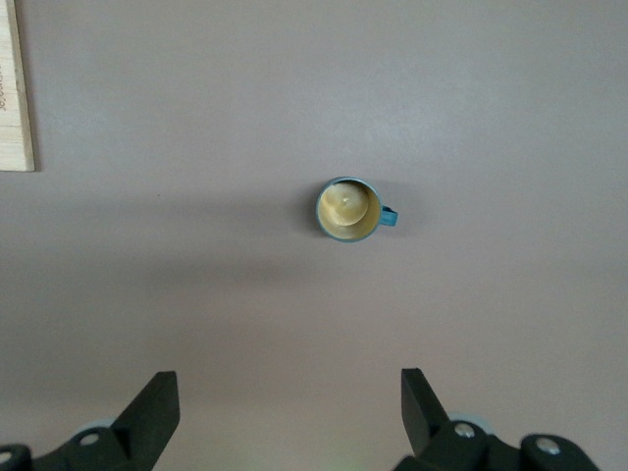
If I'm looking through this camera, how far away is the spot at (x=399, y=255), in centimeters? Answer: Around 57.6 cm.
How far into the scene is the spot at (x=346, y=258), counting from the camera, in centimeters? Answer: The depth is 57.9 cm.
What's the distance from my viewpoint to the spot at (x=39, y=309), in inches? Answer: The depth is 24.0 in.
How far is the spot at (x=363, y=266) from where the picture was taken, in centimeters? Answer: About 58.1 cm from the camera.
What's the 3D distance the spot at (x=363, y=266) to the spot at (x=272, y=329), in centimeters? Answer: My estimate is 17.8 cm.
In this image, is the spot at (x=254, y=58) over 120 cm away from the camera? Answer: no
